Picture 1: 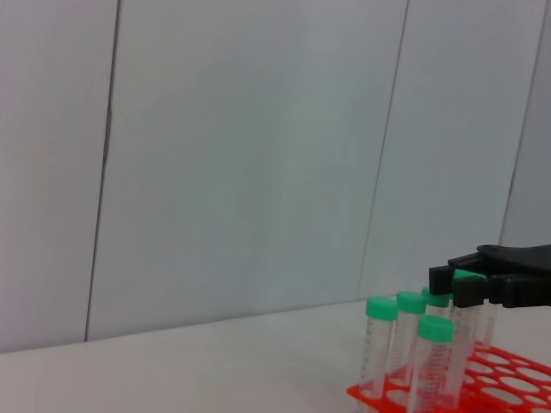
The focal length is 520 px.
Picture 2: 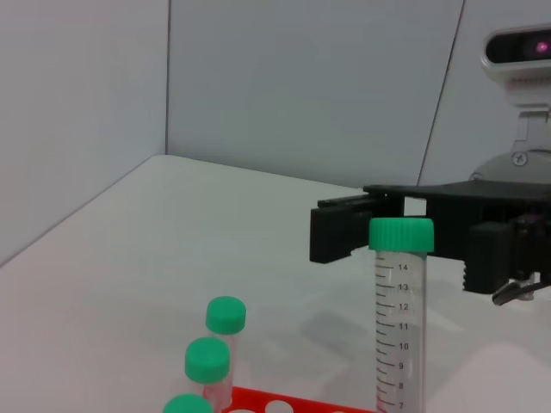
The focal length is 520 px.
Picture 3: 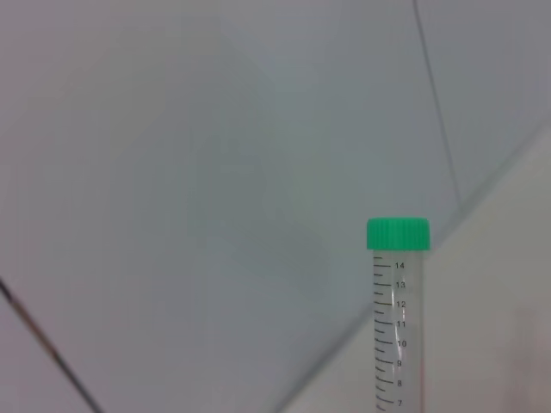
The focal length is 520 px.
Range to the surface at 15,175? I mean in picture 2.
about 459 mm
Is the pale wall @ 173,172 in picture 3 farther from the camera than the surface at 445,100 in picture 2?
no
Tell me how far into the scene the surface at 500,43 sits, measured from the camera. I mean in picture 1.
about 816 mm
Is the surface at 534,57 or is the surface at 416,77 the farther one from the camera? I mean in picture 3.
the surface at 534,57
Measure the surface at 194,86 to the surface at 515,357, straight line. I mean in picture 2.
about 525 mm
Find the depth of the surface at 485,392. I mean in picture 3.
about 386 mm
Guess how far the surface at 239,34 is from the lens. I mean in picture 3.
about 345 mm
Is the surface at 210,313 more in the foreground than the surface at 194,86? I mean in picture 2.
yes
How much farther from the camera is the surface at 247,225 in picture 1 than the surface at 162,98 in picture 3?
265 mm
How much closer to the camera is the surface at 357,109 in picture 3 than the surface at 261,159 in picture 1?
158 mm
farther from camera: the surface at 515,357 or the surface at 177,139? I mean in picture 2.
the surface at 177,139
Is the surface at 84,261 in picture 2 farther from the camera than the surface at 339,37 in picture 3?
yes
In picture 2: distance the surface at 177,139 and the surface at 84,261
about 326 mm
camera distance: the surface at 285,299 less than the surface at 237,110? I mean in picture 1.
no
